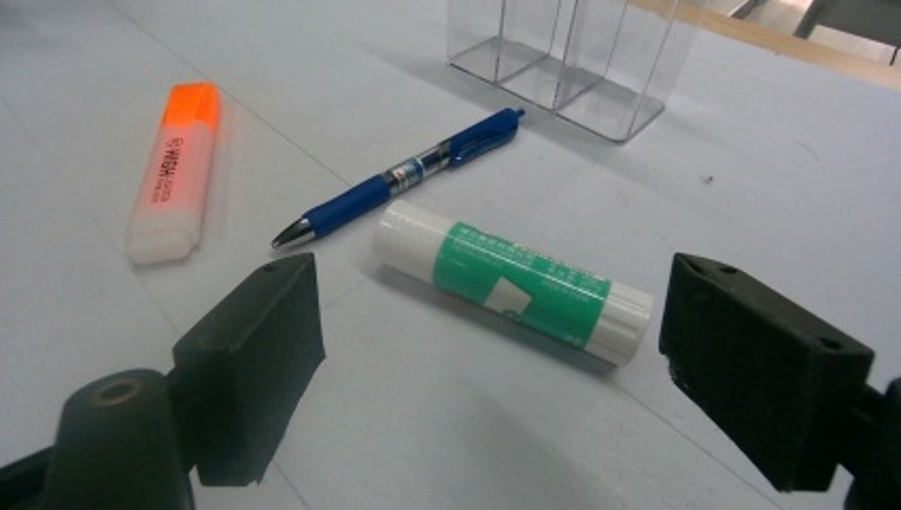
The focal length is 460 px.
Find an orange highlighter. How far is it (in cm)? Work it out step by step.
Location: (166, 217)
Endpoints: (148, 169), (206, 178)
Apparent span = √((206 − 148)² + (178 − 169)²) = 59 px
Physical span ≈ 2.5 cm
Distance = focal length × physical span / apparent span = 460 × 2.5 / 59 = 19.5 cm
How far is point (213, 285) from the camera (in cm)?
17.8
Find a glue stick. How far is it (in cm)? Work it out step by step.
Location: (583, 309)
Endpoints: (377, 227), (643, 334)
Apparent span = √((643 − 377)² + (334 − 227)²) = 287 px
Physical span ≈ 9.9 cm
Distance = focal length × physical span / apparent span = 460 × 9.9 / 287 = 15.9 cm
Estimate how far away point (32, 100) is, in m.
0.26
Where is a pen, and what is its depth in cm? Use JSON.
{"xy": [483, 137], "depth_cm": 23.1}
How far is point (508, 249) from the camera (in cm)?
16.3
